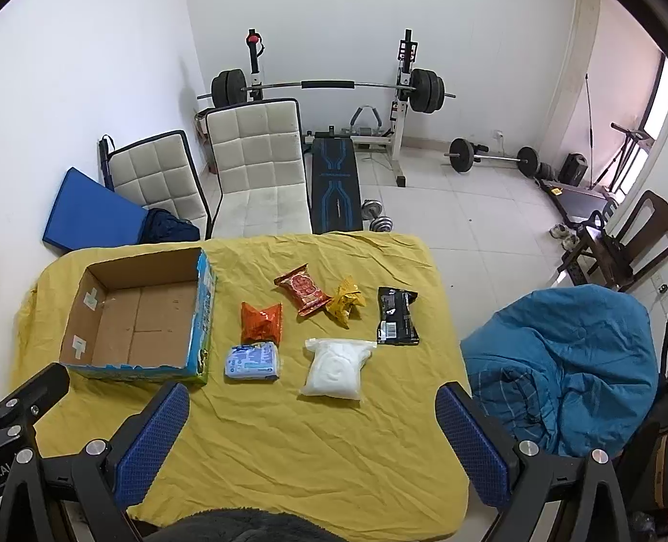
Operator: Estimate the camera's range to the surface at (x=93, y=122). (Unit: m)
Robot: Close to 0.815 m.
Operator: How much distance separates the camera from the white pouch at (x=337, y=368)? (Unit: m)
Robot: Close to 0.487 m.
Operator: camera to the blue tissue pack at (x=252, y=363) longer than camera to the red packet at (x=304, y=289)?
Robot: no
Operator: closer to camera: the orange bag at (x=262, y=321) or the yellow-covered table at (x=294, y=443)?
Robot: That would be the yellow-covered table.
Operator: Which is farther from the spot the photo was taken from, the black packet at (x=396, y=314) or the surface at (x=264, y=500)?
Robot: The black packet at (x=396, y=314) sits farther back.
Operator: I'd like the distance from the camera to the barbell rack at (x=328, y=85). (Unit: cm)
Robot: About 165.7 cm.
